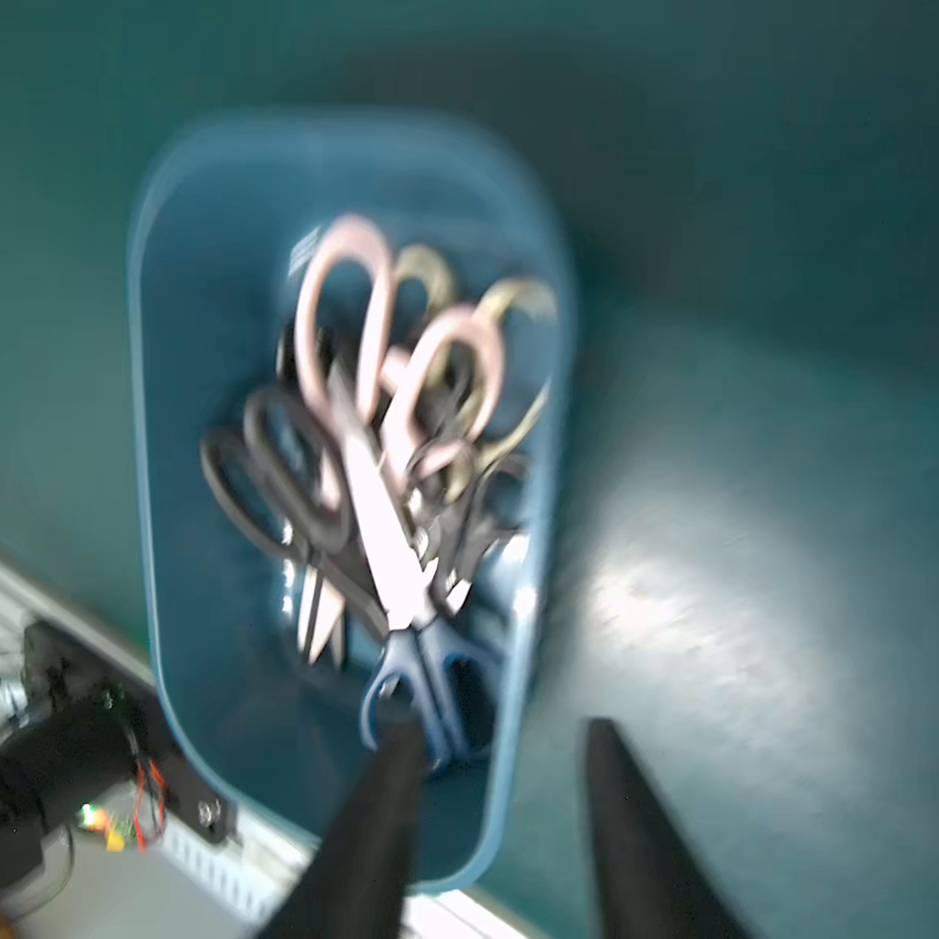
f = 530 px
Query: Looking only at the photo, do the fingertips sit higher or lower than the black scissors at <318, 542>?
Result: lower
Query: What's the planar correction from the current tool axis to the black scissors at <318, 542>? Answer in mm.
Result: 66 mm to the left, 37 mm down
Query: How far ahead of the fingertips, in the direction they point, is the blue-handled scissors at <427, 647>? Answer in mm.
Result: approx. 107 mm
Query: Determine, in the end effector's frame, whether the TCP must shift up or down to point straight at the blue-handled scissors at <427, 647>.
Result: down
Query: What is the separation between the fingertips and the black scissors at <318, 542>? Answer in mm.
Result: approx. 141 mm
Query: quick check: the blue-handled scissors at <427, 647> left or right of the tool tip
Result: left
